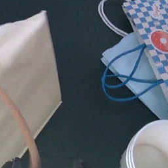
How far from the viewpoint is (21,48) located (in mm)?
208

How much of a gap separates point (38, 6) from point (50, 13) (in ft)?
0.108

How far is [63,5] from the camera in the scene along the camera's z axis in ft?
1.755

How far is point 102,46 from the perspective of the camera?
504 mm

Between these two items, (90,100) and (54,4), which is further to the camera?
(54,4)

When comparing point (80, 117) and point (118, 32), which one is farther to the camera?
point (118, 32)

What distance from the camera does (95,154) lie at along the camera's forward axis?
428mm

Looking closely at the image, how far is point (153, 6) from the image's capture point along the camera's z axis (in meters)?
0.510

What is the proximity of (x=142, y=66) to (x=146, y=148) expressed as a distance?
0.145 metres

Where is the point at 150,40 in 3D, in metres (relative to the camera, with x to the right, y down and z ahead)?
(0.114, -0.076, 0.471)

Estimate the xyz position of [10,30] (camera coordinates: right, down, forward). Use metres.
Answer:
(-0.061, -0.045, 0.204)

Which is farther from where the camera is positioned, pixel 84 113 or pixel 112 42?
pixel 112 42

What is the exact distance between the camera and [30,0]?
53.5 centimetres

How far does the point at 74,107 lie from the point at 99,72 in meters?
0.083

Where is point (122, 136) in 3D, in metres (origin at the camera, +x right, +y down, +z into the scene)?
(0.063, 0.088, 0.443)

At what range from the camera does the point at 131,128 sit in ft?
1.474

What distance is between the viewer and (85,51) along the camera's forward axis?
1.632 feet

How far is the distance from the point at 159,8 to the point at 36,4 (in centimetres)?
24.2

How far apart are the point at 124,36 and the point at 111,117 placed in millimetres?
162

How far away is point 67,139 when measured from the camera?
433 millimetres

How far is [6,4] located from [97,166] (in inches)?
14.66
